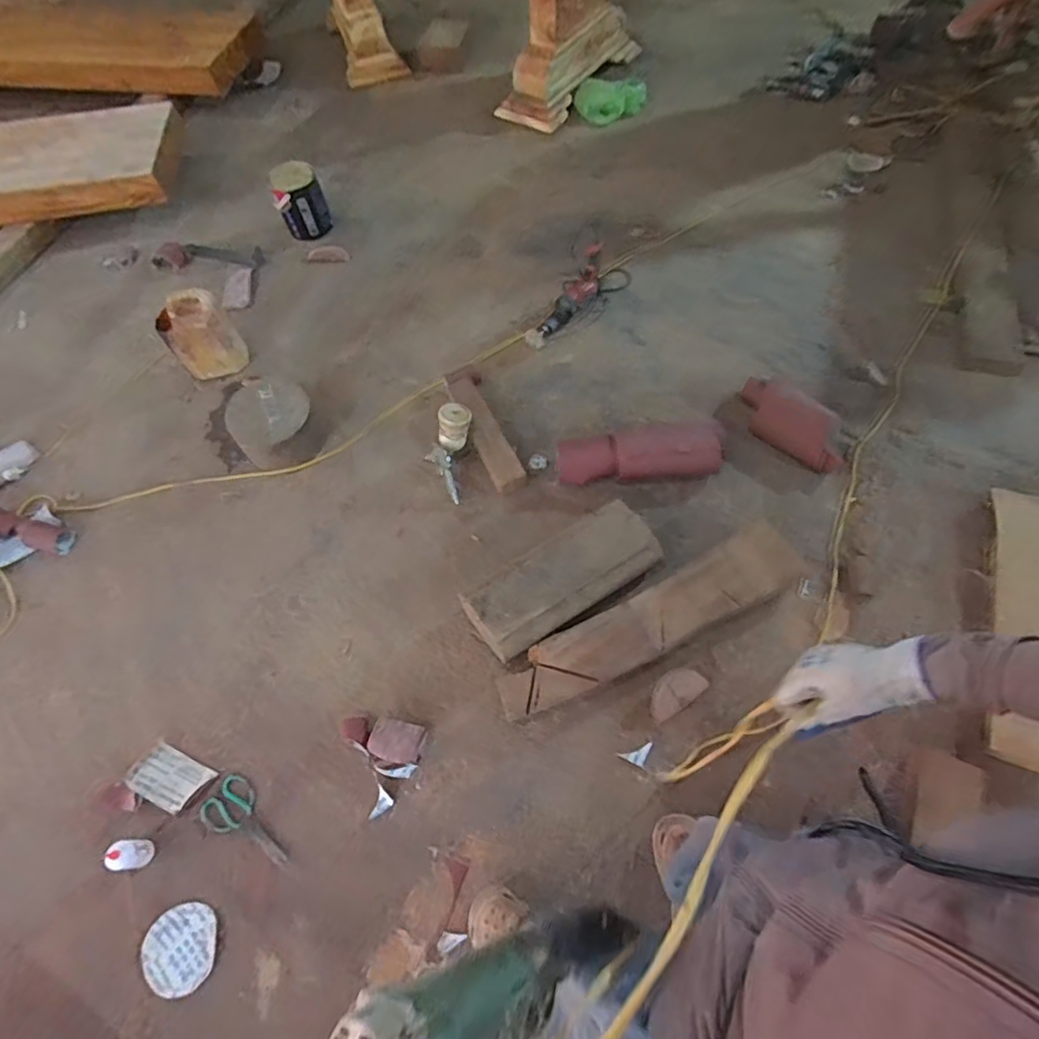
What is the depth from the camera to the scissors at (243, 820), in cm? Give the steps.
Opposite edges: (198, 812), (288, 857)
Real size across the line of sight ≈ 22.3 cm
Apparent size = √((288 − 198)² + (857 − 812)²) = 101 px
Focal length ≈ 580 px
Depth = focal length × real size ÷ apparent size = 580 × 22.3 ÷ 101 = 128.1 cm
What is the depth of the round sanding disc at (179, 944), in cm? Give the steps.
Opposite edges: (179, 904), (179, 999)
Real size across the line of sight ≈ 19.4 cm
Apparent size = 999 − 904 = 95 px
Depth = focal length × real size ÷ apparent size = 580 × 19.4 ÷ 95 = 118.4 cm
